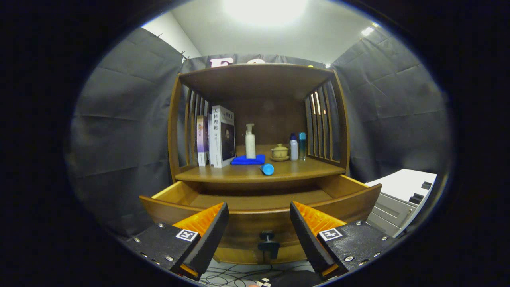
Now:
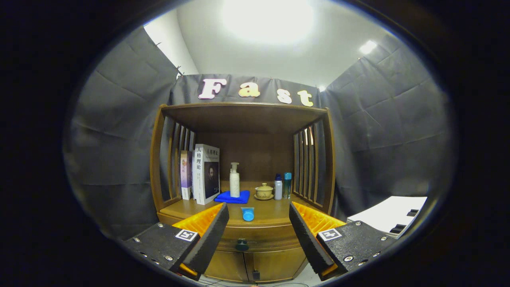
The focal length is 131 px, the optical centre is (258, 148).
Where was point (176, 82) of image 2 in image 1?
[182, 65]
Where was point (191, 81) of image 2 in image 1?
[197, 62]
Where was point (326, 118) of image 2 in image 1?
[334, 80]
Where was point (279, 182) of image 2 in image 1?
[295, 141]
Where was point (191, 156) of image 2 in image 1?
[207, 120]
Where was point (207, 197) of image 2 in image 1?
[224, 159]
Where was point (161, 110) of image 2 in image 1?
[179, 77]
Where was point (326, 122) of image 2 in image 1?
[334, 84]
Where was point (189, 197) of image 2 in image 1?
[206, 162]
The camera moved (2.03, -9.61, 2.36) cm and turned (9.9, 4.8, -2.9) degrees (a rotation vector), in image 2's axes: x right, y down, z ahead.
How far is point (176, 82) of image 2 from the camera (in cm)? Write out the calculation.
In image 1: (182, 65)
Lens distortion: too large to triangulate
Estimated depth ≈ 107.1 cm
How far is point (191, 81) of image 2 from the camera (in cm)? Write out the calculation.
In image 1: (197, 62)
Lens distortion: too large to triangulate
Estimated depth ≈ 116.7 cm
